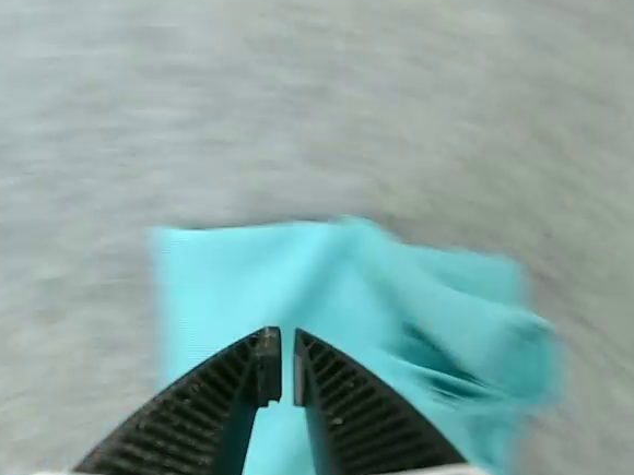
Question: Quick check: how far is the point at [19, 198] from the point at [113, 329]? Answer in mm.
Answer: 71 millimeters

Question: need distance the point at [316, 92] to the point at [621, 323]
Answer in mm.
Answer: 190 millimeters

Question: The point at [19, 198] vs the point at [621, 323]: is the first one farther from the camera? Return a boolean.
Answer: false

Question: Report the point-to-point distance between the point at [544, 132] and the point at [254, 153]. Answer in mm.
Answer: 139 millimeters

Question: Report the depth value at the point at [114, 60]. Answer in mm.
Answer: 217 millimeters

